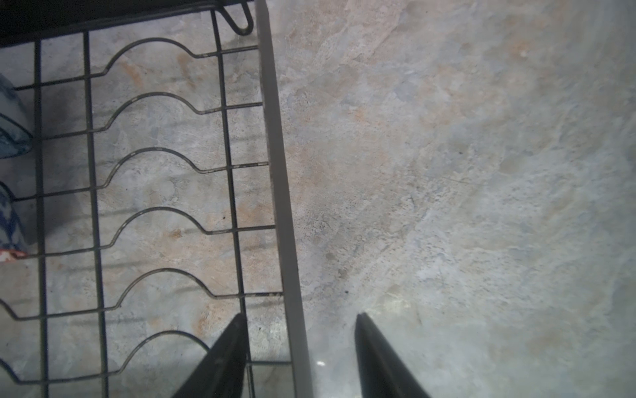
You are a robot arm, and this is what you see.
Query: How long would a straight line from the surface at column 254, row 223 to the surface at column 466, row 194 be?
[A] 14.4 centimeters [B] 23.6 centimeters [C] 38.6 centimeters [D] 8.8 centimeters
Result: A
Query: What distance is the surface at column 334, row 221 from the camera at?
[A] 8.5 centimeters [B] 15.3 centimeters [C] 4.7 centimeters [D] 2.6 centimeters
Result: B
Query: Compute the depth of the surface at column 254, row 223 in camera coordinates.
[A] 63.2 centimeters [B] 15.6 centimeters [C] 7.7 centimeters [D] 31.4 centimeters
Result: B
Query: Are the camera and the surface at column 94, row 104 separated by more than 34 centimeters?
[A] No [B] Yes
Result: A
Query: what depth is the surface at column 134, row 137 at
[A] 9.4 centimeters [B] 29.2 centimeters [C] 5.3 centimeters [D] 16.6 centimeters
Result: D
